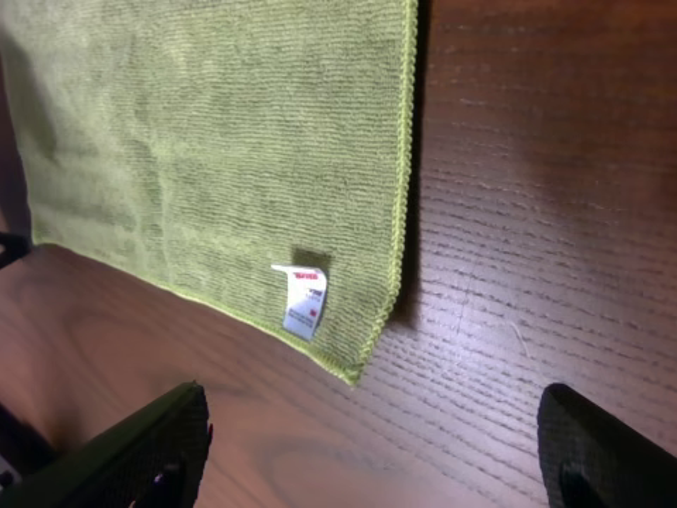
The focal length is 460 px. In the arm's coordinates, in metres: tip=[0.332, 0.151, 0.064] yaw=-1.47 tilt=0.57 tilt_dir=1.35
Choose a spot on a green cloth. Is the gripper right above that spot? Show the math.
Green cloth: at (210, 112)
Spot straight below the gripper: (484, 305)
Error right in the image ≈ -0.132 m
Error up in the image ≈ 0.068 m
Image right, in the arm's axes = (cos(yaw), sin(yaw)) = (cos(-1.47), sin(-1.47)) = (0.101, -0.995)
Image up, in the arm's axes = (-sin(yaw), cos(yaw)) = (0.995, 0.101)
Move = error right × image right + error up × image up = -0.132 × (0.101, -0.995) + 0.068 × (0.995, 0.101) = (0.054, 0.138) m
New position = tip + move = (0.332, 0.151) + (0.054, 0.138) = (0.386, 0.289) m
Distance to move = √(0.054² + 0.138²) = 0.148 m
Lined up (within 0.02 m)? 0.148 ≥ 0.02, so no
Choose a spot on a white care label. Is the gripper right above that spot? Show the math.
White care label: at (308, 281)
Spot straight below the gripper: (484, 305)
Error right in the image ≈ -0.077 m
Error up in the image ≈ -0.004 m
Image right, in the arm's axes = (cos(yaw), sin(yaw)) = (cos(-1.47), sin(-1.47)) = (0.101, -0.995)
Image up, in the arm's axes = (-sin(yaw), cos(yaw)) = (0.995, 0.101)
Move = error right × image right + error up × image up = -0.077 × (0.101, -0.995) + (-0.004) × (0.995, 0.101) = (-0.012, 0.076) m
New position = tip + move = (0.332, 0.151) + (-0.012, 0.076) = (0.320, 0.227) m
Distance to move = √((-0.012)² + 0.076²) = 0.077 m
Lined up (within 0.02 m)? 0.077 ≥ 0.02, so no
